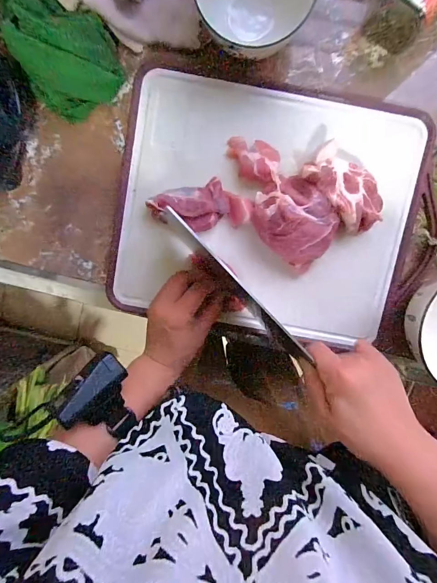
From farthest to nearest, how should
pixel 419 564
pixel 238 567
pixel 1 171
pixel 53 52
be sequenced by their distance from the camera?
pixel 1 171
pixel 53 52
pixel 419 564
pixel 238 567

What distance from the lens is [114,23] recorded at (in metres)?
0.35

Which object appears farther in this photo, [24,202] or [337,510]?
[24,202]

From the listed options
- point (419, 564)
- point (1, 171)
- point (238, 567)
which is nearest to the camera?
point (238, 567)

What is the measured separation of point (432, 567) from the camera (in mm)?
218

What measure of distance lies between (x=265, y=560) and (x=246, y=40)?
19.07 inches

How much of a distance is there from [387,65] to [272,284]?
295 millimetres

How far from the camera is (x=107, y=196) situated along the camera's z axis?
400 millimetres

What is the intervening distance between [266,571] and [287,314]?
265mm

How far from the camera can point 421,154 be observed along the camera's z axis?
0.38 m

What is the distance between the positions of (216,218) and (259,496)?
0.918 feet

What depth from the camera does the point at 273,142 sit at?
14.75 inches

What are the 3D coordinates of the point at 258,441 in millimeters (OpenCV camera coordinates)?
(36, 133, 283)

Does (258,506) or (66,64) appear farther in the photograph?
(66,64)

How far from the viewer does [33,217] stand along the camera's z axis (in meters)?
0.41

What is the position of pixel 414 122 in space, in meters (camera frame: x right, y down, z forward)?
(0.236, -0.203, 0.373)

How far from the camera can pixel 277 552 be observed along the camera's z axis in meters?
0.20

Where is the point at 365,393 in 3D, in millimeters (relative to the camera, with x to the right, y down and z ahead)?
(122, 84, 262)

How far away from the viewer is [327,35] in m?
0.37

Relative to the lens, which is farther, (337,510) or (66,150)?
(66,150)

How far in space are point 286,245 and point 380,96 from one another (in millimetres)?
218

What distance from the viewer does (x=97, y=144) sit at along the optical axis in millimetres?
392

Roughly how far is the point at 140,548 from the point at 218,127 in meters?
0.40
